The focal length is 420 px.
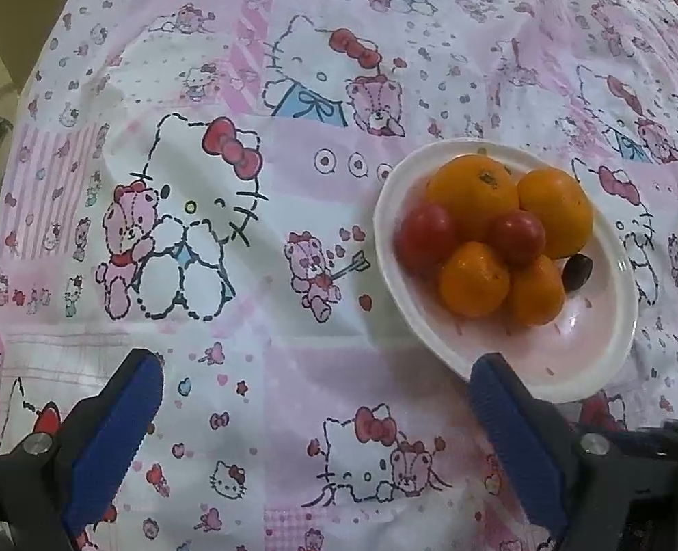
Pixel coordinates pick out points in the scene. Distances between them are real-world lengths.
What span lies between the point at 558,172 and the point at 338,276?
0.167 metres

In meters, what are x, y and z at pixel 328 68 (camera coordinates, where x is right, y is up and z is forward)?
(-0.007, 0.164, 0.307)

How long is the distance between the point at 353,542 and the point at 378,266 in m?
0.155

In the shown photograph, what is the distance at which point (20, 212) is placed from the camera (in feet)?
0.770

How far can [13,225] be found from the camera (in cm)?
23.1

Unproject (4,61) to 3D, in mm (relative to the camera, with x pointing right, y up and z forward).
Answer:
(-695, 432, 584)

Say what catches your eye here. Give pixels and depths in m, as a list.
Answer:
- cloth (245, 91): 0.269 m

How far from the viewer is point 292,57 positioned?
0.989 feet

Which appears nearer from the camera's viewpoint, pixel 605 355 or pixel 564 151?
pixel 605 355

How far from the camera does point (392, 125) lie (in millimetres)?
293

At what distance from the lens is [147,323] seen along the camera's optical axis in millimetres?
197

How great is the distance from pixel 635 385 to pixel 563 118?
0.245 meters

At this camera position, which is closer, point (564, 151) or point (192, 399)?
point (192, 399)

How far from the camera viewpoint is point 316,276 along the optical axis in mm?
230

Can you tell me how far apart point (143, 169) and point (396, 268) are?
0.538 ft

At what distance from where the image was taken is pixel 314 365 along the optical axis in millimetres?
217

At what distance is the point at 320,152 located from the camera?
26.6 cm

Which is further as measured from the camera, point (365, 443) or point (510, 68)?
point (510, 68)
